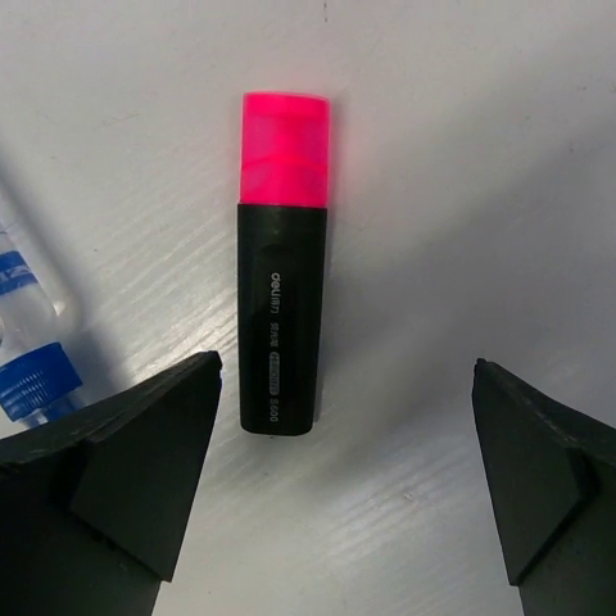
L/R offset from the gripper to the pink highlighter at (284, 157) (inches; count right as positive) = -0.7
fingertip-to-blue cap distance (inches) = 3.6
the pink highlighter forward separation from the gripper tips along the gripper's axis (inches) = 1.8
